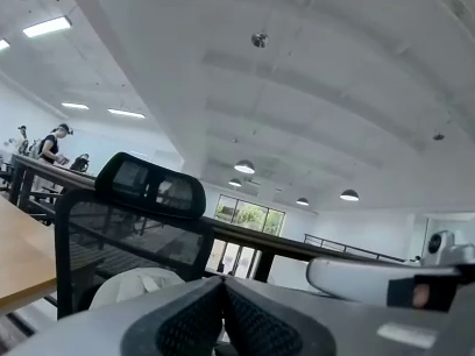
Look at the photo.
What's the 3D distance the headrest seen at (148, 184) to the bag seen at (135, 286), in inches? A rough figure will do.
approx. 13 in
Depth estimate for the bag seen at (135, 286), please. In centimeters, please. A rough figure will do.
approx. 36 cm
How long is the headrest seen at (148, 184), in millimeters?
approx. 347 mm
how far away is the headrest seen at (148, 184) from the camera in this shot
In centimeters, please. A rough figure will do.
approx. 56 cm
